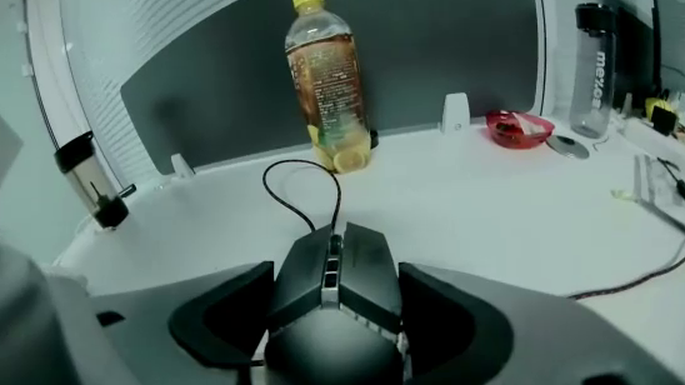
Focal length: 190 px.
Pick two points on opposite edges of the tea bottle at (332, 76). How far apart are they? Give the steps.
True size ≈ 6.9 cm
Edge pixels: (293, 87), (359, 70)
Size in pixels = √((359 − 293)² + (87 − 70)²) = 68 px
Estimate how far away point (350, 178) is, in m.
0.215
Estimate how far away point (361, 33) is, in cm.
20.9
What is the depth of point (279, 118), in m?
0.284
